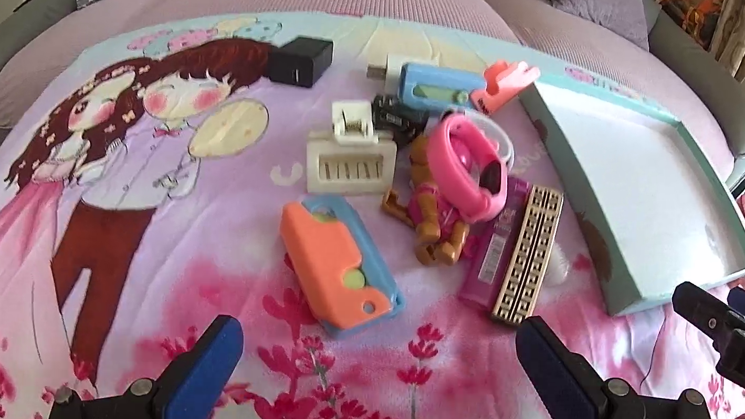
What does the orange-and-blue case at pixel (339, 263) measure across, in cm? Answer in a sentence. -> Side to side, the width of the orange-and-blue case at pixel (339, 263) is about 4.0 centimetres.
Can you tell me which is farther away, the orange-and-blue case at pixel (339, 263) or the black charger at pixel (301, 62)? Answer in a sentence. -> Of the pair the orange-and-blue case at pixel (339, 263) and the black charger at pixel (301, 62), the one farther out is the black charger.
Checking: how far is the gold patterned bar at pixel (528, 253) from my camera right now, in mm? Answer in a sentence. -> Looking through the camera, the gold patterned bar at pixel (528, 253) is about 155 millimetres away.
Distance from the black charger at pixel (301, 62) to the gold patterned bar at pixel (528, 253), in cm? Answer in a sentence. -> A straight line from the gold patterned bar at pixel (528, 253) to the black charger at pixel (301, 62) would be 21.4 centimetres long.
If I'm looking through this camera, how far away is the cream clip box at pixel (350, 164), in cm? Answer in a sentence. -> The cream clip box at pixel (350, 164) sits 18.3 centimetres from the camera.
